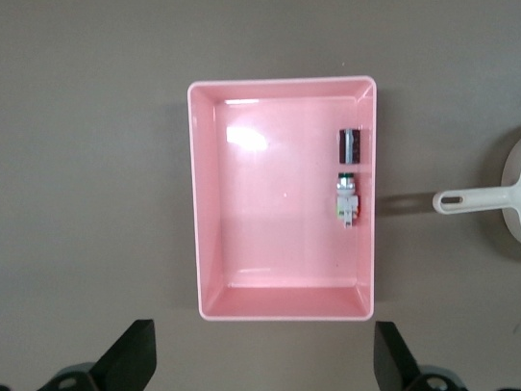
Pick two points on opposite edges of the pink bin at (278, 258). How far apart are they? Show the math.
True size ≈ 32.3 cm
Opposite edges: (282, 80), (282, 320)
Size in the image = 320 − 80 = 240 px
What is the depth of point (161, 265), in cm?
61.4
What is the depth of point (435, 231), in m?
0.591
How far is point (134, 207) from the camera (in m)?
0.604
